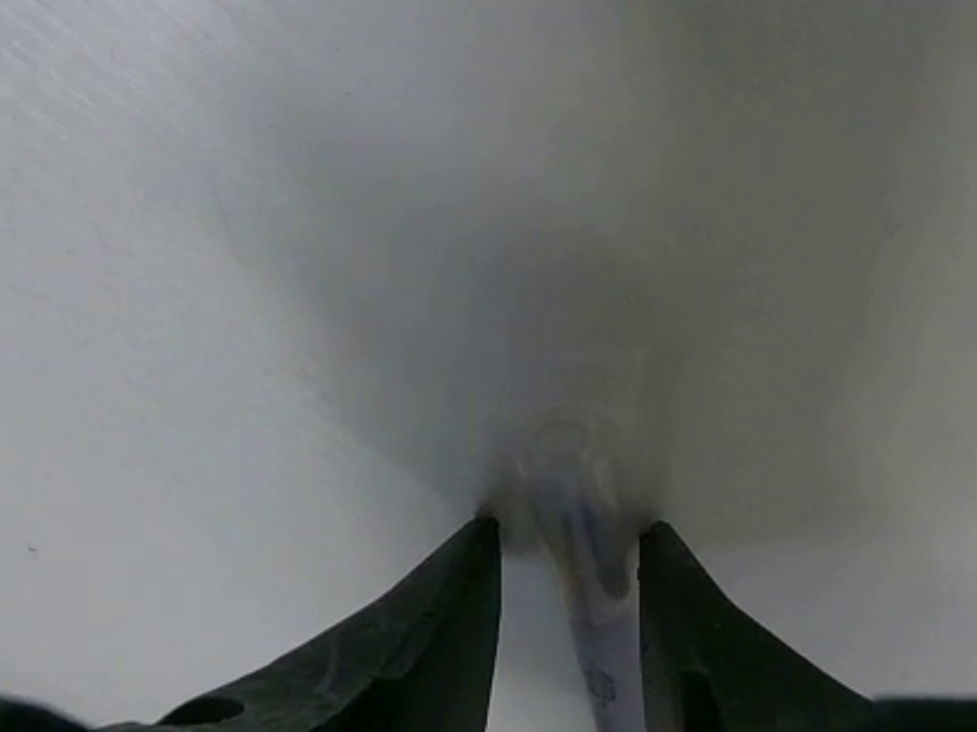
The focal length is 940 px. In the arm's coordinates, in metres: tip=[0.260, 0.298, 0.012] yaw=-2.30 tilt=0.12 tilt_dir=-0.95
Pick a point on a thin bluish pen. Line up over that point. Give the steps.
Thin bluish pen: pixel (602, 630)
Where the gripper would land: (566, 540)
Error right in the picture ~ 0.006 m
Error up in the picture ~ -0.023 m
Picture right, in the arm's axes = (cos(yaw), sin(yaw)) = (cos(-2.30), sin(-2.30)) = (-0.666, -0.746)
Picture up, in the arm's axes = (-sin(yaw), cos(yaw)) = (0.746, -0.666)
Move = error right * picture right + error up * picture up = 0.006 * (-0.666, -0.746) + (-0.023) * (0.746, -0.666) = (-0.021, 0.011) m
New position = tip + move = (0.260, 0.298) + (-0.021, 0.011) = (0.239, 0.309) m
Length of the move = sqrt((-0.021)**2 + 0.011**2) = 0.024 m
Already lined up (within 0.02 m)? 0.024 >= 0.02, so no
